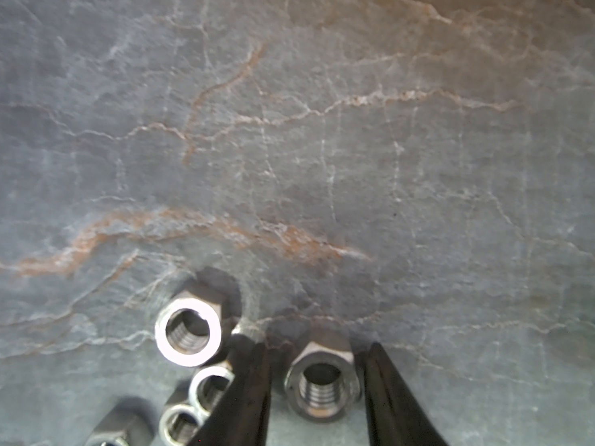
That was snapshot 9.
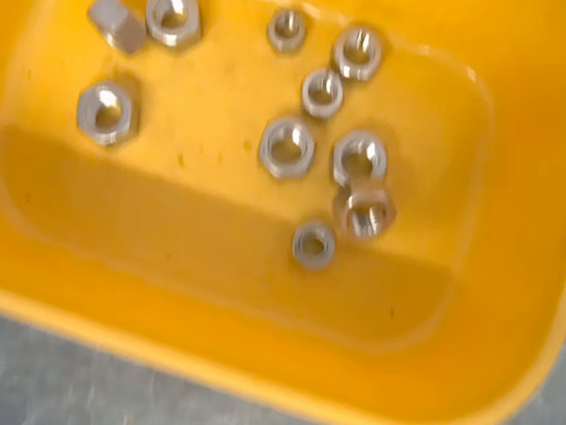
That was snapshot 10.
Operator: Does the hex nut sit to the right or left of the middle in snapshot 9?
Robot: Left.
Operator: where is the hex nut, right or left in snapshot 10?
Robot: Left.
